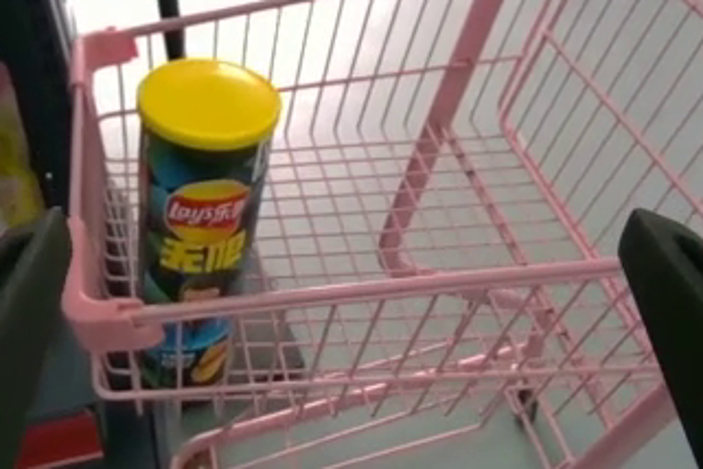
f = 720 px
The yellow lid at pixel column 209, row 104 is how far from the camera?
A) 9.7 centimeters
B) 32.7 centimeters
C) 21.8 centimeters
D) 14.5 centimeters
B) 32.7 centimeters

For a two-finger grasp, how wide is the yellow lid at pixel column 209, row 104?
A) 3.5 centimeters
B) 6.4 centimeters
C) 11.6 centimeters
B) 6.4 centimeters

